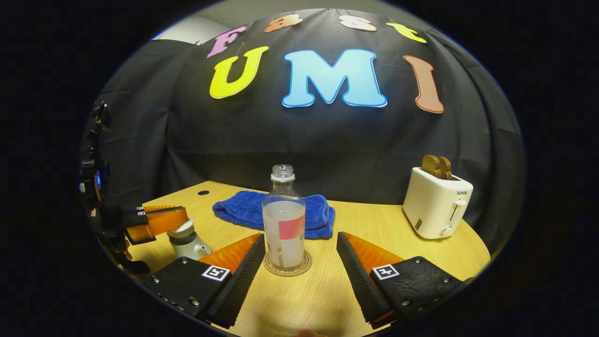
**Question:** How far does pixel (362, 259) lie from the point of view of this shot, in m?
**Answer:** ~0.086 m.

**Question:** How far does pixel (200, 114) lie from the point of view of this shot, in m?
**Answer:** ~0.566 m.

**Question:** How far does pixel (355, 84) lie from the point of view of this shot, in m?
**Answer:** ~0.385 m.

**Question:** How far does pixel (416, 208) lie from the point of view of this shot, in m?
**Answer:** ~0.275 m.

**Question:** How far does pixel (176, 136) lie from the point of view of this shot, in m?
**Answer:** ~0.619 m.

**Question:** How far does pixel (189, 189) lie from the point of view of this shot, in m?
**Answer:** ~0.586 m.

